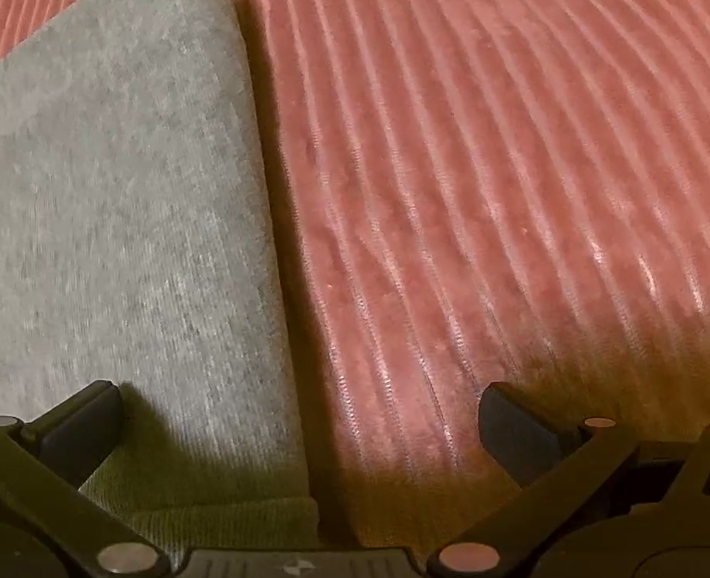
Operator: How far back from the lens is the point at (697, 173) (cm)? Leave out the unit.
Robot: 16
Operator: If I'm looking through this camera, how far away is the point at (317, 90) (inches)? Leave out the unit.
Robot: 8
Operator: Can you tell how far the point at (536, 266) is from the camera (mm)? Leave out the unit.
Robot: 171
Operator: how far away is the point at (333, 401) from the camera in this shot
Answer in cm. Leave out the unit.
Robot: 17
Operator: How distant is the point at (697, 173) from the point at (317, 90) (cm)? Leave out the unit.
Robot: 14
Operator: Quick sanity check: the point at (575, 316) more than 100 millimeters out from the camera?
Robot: yes
